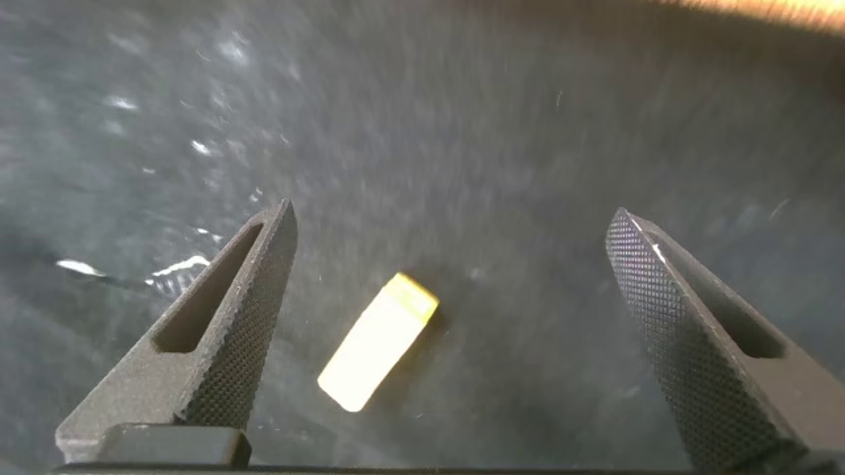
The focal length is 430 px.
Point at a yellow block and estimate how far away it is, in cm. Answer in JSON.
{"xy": [391, 322], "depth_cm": 20.7}
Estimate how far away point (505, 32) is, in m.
0.20
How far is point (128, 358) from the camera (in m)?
0.07
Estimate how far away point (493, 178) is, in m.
0.21
